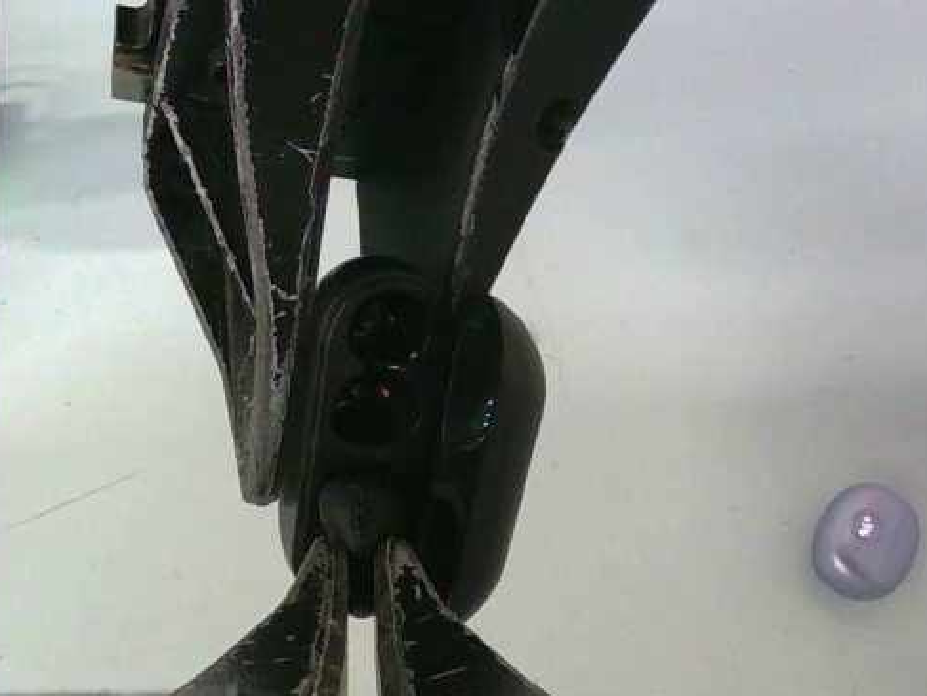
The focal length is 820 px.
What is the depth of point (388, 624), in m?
0.101
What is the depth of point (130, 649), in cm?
39.1
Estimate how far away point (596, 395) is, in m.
0.463
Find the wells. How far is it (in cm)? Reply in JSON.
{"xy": [388, 372], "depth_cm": 14.3}
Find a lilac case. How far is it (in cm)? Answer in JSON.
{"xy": [863, 542], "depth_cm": 42.3}
